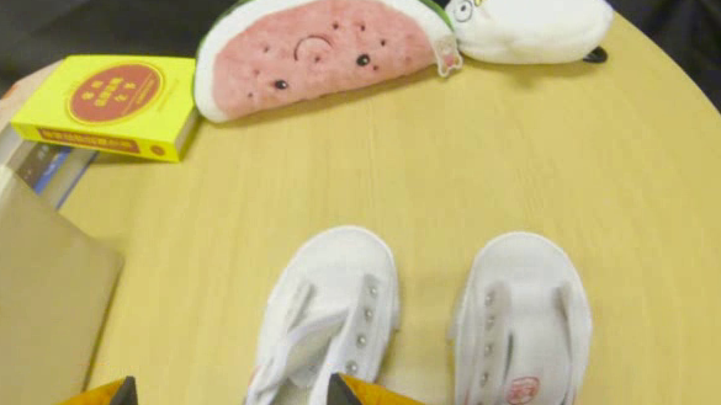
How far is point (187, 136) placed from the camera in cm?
43.8

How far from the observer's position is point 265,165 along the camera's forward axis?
1.310 ft

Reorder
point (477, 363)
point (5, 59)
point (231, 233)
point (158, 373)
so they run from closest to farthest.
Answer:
point (477, 363)
point (158, 373)
point (231, 233)
point (5, 59)

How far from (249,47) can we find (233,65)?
0.030m

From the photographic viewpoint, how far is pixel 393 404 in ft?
0.383

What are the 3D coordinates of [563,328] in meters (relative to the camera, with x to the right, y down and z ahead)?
(0.120, 0.076, 0.190)

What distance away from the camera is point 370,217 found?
1.106ft

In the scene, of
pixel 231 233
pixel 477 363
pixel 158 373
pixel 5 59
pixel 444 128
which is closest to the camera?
pixel 477 363

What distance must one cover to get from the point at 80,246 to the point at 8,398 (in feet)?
0.566

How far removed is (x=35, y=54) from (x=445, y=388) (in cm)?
94.4

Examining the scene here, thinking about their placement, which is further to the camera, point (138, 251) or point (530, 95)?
point (530, 95)

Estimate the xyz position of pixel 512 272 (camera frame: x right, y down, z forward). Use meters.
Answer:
(0.093, 0.045, 0.221)

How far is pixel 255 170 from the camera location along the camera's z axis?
39.8cm

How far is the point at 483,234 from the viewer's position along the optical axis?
306mm

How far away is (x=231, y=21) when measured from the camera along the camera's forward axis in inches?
14.35

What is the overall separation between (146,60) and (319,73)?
11.26 inches

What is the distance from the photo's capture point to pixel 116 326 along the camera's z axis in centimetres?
29.5

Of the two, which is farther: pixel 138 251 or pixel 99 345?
pixel 138 251

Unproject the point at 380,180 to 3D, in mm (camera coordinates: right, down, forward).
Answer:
(18, -23, 361)

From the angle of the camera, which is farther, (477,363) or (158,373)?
(158,373)

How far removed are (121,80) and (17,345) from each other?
421mm

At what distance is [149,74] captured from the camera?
46.1cm

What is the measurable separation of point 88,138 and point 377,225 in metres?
0.366
